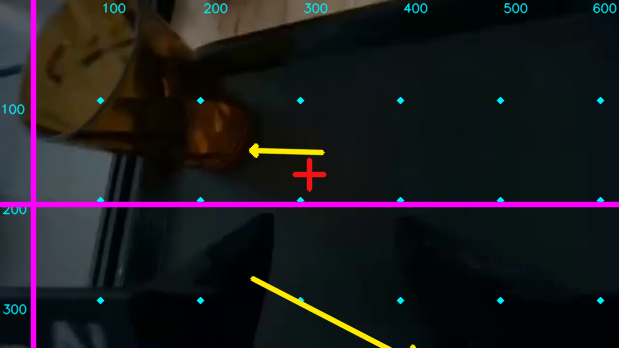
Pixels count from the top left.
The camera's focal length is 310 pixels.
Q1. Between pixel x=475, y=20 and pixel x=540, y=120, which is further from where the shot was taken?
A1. pixel x=475, y=20

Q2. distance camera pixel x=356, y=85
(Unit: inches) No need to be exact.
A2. 8

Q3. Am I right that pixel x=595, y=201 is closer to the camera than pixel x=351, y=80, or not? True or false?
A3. true

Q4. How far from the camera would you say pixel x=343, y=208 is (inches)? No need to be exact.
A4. 8

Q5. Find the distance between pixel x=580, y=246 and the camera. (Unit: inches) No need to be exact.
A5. 6

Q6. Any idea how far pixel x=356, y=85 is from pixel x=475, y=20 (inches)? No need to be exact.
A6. 3

